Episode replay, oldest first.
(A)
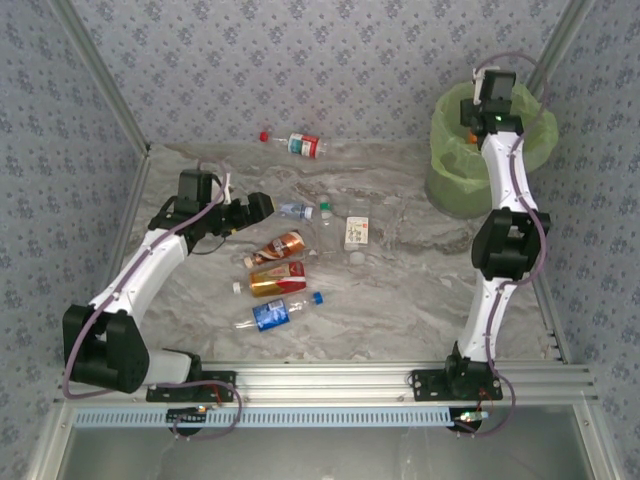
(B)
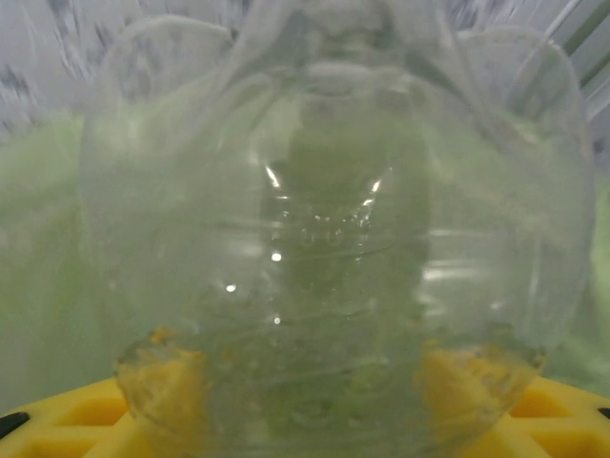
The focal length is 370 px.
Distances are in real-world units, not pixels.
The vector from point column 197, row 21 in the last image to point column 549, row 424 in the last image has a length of twenty-one centimetres.
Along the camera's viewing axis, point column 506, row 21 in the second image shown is twenty-one centimetres out.
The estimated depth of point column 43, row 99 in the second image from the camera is twenty centimetres.
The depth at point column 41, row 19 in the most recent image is seventeen centimetres.
